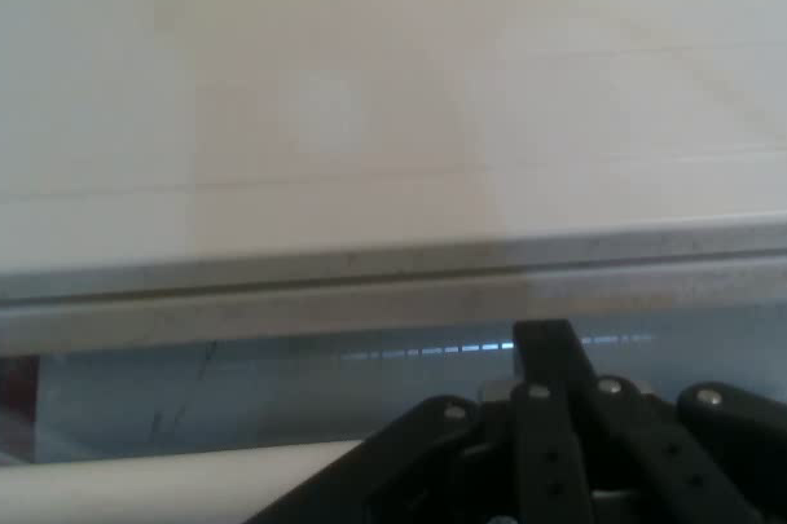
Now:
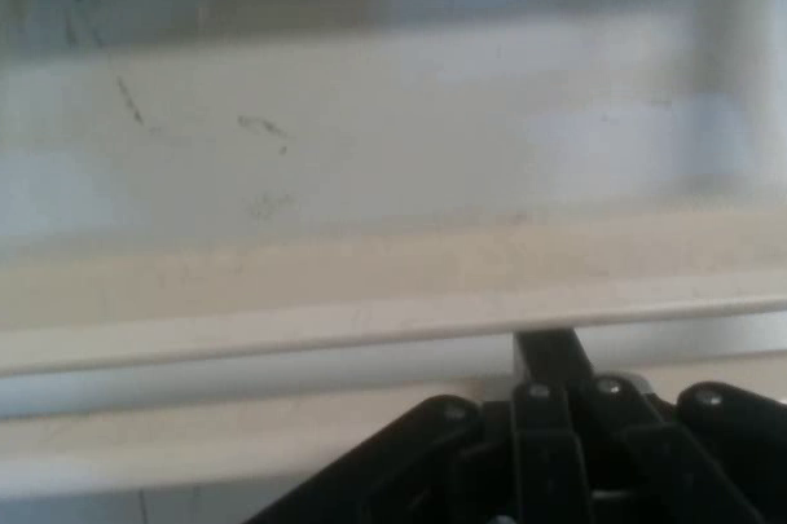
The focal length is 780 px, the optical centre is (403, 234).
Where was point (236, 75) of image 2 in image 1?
out of view
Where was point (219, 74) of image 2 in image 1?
out of view
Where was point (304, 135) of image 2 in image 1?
out of view
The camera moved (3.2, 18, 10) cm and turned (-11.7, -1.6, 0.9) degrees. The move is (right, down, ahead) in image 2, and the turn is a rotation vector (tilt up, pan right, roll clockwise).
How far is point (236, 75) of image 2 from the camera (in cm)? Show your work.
Match in image 1: out of view, so can't triangulate
Depth ≈ 37.2 cm
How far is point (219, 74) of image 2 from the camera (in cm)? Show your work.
Match in image 1: out of view, so can't triangulate
Depth ≈ 37.2 cm
